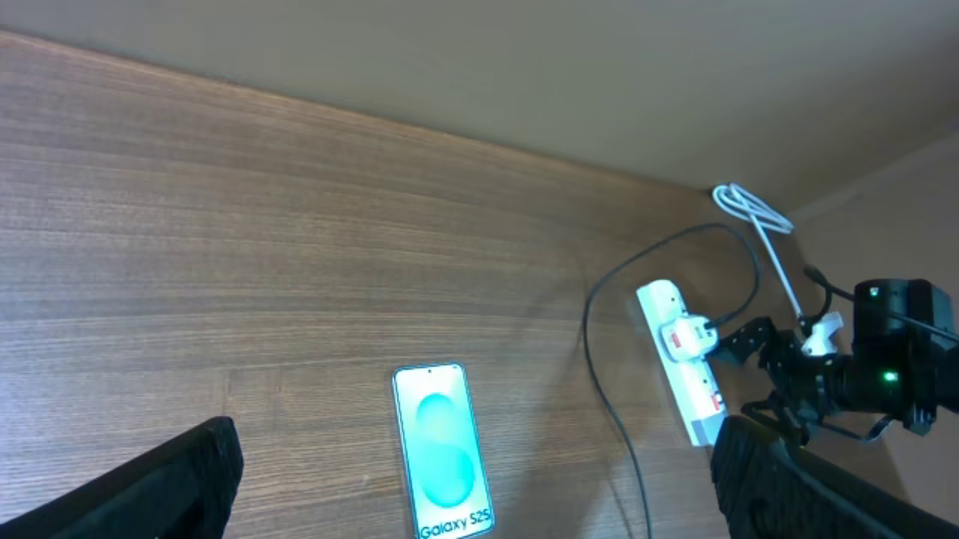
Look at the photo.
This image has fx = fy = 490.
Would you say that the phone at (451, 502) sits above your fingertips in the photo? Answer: no
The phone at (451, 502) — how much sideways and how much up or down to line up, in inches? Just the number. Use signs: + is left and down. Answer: (+0.9, +11.1)
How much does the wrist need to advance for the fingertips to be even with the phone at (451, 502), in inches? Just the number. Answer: 8.2
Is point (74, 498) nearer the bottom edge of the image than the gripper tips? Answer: yes
